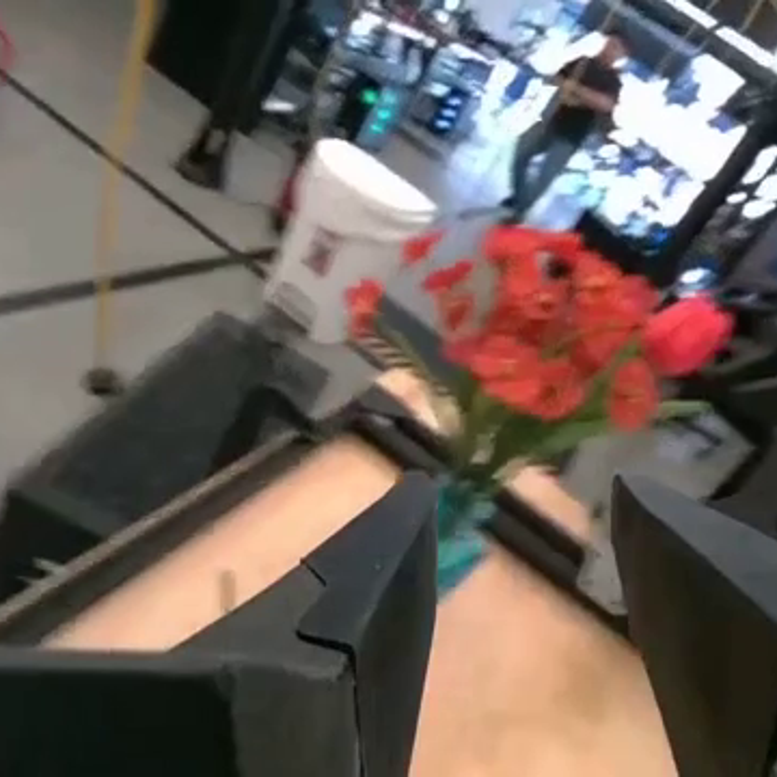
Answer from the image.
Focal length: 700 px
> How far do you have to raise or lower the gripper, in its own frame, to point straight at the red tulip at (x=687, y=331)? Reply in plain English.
It's 43 mm down in the gripper's frame.
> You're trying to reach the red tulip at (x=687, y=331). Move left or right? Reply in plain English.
From what I can see, right.
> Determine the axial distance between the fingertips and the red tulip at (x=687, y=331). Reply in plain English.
Still 279 mm.
